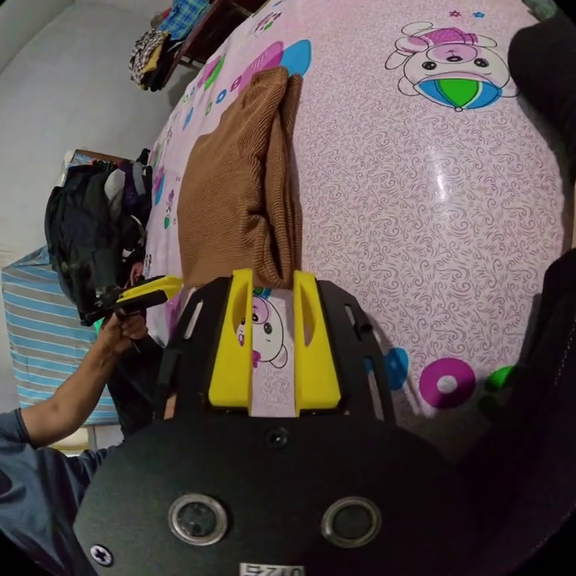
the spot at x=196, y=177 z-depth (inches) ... 13.8
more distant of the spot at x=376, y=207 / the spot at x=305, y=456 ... spot at x=376, y=207
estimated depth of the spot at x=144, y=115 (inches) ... 72.0
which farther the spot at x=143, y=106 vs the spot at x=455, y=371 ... spot at x=143, y=106
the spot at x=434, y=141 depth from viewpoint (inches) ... 5.5
